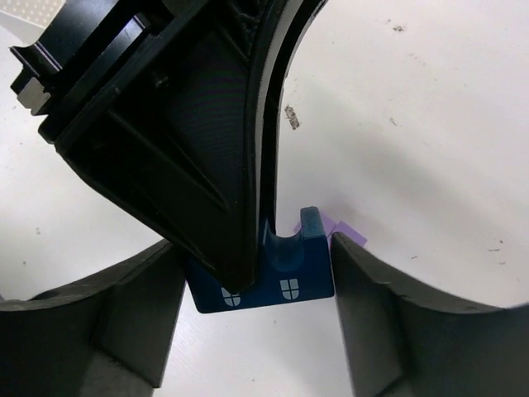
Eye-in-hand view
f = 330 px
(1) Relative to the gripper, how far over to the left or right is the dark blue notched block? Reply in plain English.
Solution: Close to 1.5 centimetres right.
